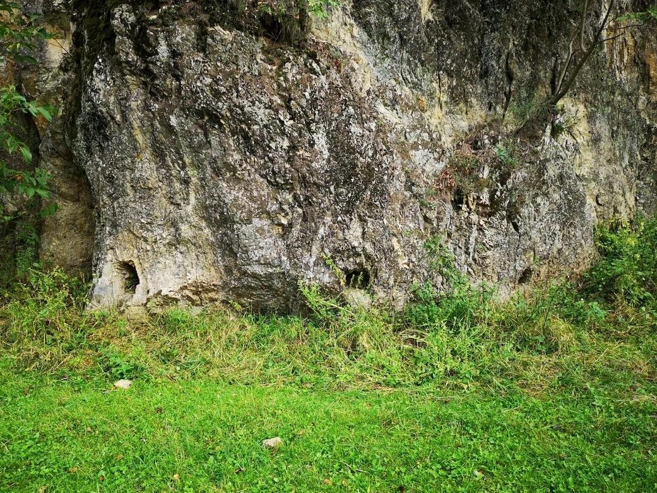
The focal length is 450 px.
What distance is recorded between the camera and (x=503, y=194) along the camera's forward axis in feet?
23.2

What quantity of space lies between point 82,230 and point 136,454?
167 inches

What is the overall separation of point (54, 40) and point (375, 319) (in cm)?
621

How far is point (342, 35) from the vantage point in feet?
21.4

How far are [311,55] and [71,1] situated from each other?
360cm

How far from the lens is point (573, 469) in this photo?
3.56 metres

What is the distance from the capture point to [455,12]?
23.4 feet

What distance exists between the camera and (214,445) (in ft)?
12.3

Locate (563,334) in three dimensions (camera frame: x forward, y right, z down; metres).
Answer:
(5.70, 2.94, 1.10)

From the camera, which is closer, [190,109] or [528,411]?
[528,411]

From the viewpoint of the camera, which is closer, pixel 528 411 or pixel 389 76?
pixel 528 411

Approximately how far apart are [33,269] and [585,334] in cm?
755

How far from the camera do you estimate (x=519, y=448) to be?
381cm

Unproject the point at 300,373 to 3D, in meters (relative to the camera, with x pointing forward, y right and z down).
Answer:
(5.11, -0.32, 1.45)

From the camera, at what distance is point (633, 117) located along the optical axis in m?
8.73

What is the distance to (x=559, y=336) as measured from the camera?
222 inches

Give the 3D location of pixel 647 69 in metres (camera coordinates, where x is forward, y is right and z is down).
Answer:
(8.76, 6.10, -3.39)

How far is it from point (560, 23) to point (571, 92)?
117 centimetres

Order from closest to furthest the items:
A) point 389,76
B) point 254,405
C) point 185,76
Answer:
point 254,405 < point 185,76 < point 389,76

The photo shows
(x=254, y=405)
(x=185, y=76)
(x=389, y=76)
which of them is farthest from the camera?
(x=389, y=76)

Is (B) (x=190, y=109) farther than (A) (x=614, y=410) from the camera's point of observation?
Yes

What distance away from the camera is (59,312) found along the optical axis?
5.48 metres

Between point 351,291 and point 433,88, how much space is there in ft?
11.5
